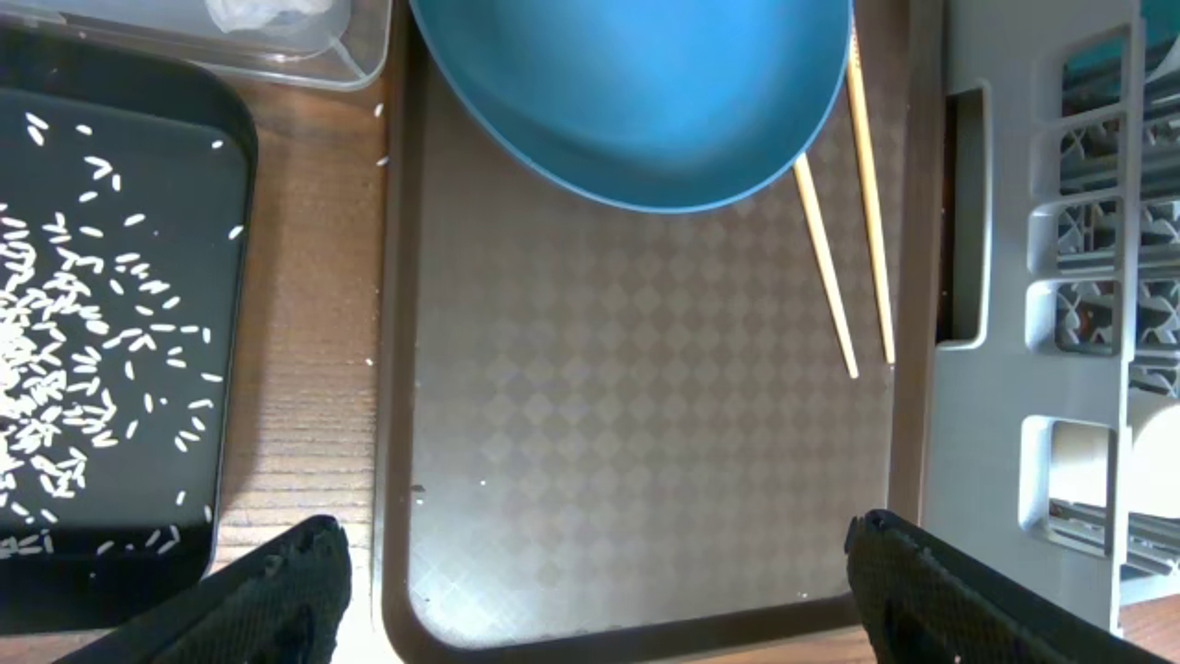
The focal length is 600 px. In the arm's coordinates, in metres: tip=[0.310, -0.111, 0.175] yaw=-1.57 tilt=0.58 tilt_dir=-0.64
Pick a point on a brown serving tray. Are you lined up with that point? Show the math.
Brown serving tray: at (640, 449)
Going straight down, the gripper lands at: (442, 407)
Gap right in the picture ~ 0.096 m
Gap up in the picture ~ -0.024 m
Picture right, in the arm's axes = (cos(yaw), sin(yaw)) = (cos(-1.57), sin(-1.57)) = (0.001, -1.000)
Picture up, in the arm's axes = (-sin(yaw), cos(yaw)) = (1.000, 0.001)
Move = gap right * picture right + gap up * picture up = 0.096 * (0.001, -1.000) + (-0.024) * (1.000, 0.001) = (-0.024, -0.096) m
New position = tip + move = (0.310, -0.111) + (-0.024, -0.096) = (0.286, -0.207) m
Length of the move = sqrt((-0.024)**2 + (-0.096)**2) = 0.099 m
Lined up (within 0.02 m)? 0.099 >= 0.02, so no
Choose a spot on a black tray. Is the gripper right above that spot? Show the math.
Black tray: at (153, 104)
Going straight down, the gripper lands at: (442, 407)
Gap right in the picture ~ -0.107 m
Gap up in the picture ~ 0.116 m
Picture right, in the arm's axes = (cos(yaw), sin(yaw)) = (cos(-1.57), sin(-1.57)) = (0.001, -1.000)
Picture up, in the arm's axes = (-sin(yaw), cos(yaw)) = (1.000, 0.001)
Move = gap right * picture right + gap up * picture up = -0.107 * (0.001, -1.000) + 0.116 * (1.000, 0.001) = (0.116, 0.107) m
New position = tip + move = (0.310, -0.111) + (0.116, 0.107) = (0.426, -0.004) m
Length of the move = sqrt(0.116**2 + 0.107**2) = 0.158 m
Lined up (within 0.02 m)? 0.158 >= 0.02, so no
